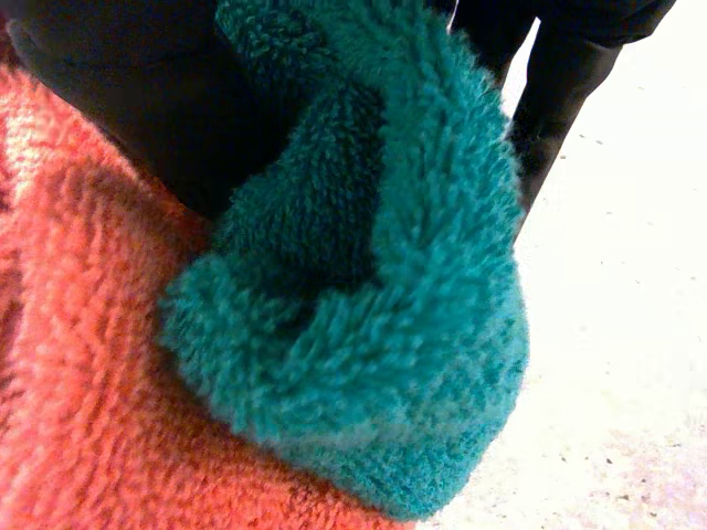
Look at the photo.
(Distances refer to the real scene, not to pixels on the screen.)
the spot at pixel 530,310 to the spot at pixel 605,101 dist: 30.8 cm
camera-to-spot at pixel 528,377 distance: 51.3 cm
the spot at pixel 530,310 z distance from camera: 52.8 cm
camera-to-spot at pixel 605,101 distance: 58.1 cm
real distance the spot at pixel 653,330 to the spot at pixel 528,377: 16.2 cm
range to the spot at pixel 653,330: 51.7 cm
